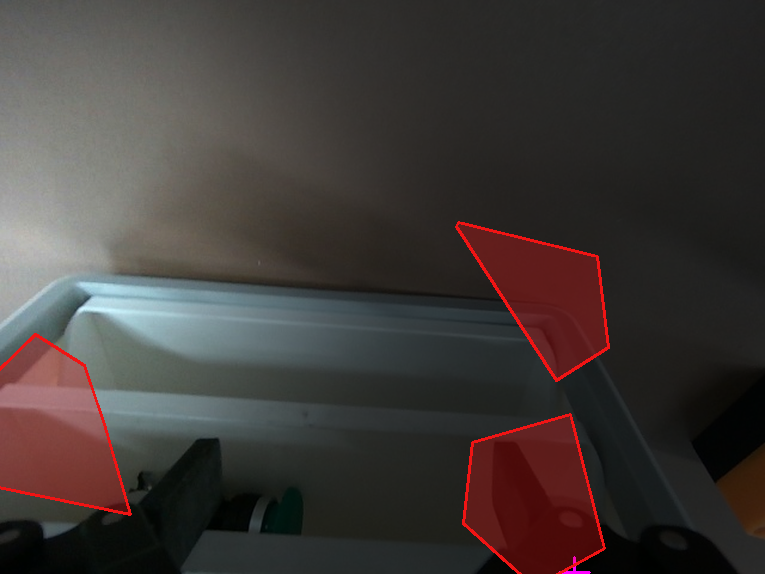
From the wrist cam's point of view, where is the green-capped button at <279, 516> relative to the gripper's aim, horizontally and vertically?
Left 3.7 centimeters and down 4.1 centimeters.
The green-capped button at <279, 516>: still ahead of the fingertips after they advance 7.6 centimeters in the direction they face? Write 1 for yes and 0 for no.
0
